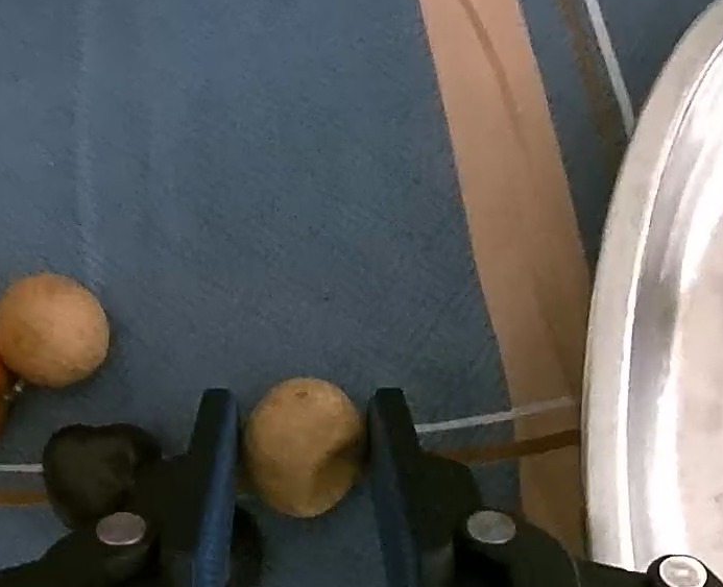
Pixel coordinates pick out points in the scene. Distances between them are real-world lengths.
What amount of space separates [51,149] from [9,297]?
46 mm

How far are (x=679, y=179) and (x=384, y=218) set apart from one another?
6.3 cm

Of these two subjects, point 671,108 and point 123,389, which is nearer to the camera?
point 671,108

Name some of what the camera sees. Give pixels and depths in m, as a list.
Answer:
- dark fruit (100,461): 0.115 m
- small brown fruit (300,446): 0.113 m

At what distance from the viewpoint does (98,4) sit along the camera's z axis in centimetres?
15.4

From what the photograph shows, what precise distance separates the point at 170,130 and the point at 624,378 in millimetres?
113

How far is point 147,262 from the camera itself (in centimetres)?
13.9

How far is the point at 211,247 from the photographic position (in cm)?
13.8

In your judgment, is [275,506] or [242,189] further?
[242,189]

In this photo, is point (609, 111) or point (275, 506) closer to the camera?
point (275, 506)

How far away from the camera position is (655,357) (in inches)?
4.75

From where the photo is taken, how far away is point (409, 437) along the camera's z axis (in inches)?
4.13

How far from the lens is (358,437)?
11.8 centimetres

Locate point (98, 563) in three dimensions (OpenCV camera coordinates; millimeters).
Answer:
(-32, 34, 70)

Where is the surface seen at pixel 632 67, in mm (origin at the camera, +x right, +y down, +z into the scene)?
(67, -53, 139)

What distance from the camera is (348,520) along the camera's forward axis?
0.411 feet

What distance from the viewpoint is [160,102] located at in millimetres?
146

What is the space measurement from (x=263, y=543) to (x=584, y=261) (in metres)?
0.090
